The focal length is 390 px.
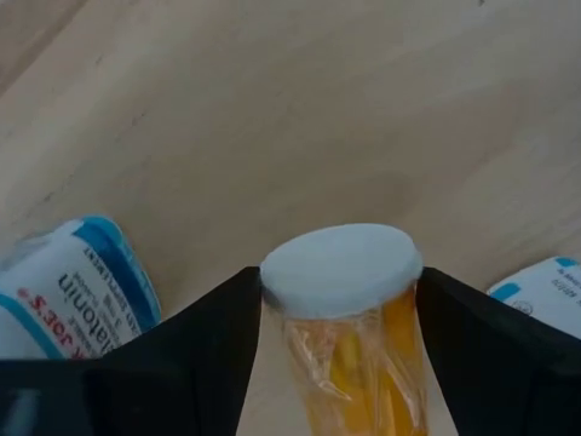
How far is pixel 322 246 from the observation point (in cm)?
11.6

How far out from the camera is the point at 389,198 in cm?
12.9

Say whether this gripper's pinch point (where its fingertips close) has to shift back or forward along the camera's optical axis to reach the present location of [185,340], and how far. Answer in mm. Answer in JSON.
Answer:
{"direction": "back", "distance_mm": 43}

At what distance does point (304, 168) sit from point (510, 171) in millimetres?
68

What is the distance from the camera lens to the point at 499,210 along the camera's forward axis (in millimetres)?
130

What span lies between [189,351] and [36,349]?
4.2 centimetres

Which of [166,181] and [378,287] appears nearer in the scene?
[378,287]

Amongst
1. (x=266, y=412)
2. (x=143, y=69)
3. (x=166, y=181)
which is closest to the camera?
(x=166, y=181)

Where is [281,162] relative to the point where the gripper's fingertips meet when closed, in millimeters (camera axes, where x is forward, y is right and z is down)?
(16, -18, -37)

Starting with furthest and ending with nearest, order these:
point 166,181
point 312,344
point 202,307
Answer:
point 166,181, point 312,344, point 202,307

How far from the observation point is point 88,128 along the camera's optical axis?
0.866 ft

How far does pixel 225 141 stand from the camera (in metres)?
0.123

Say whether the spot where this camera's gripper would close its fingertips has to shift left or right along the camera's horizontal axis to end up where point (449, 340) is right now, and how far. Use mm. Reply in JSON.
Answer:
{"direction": "right", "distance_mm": 20}

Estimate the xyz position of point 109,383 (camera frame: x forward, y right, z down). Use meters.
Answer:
(0.039, -0.018, 0.016)

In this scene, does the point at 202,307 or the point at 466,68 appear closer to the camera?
the point at 202,307

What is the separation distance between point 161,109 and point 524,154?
0.116 meters

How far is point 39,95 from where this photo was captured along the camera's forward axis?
0.257 metres

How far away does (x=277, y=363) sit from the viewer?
0.151 metres

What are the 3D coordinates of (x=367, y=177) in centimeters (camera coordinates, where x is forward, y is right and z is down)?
(12.6, 2.5, -1.3)

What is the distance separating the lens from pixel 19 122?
26.3 cm

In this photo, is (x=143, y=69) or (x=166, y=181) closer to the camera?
(x=166, y=181)

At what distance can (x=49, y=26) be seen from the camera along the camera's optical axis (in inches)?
9.60

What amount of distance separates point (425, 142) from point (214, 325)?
88 mm

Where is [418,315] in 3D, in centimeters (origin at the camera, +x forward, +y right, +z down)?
(10.4, 3.5, 2.6)

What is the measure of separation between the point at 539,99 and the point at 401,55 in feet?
0.153

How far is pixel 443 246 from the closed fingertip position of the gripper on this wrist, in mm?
47

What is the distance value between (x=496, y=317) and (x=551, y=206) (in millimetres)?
79
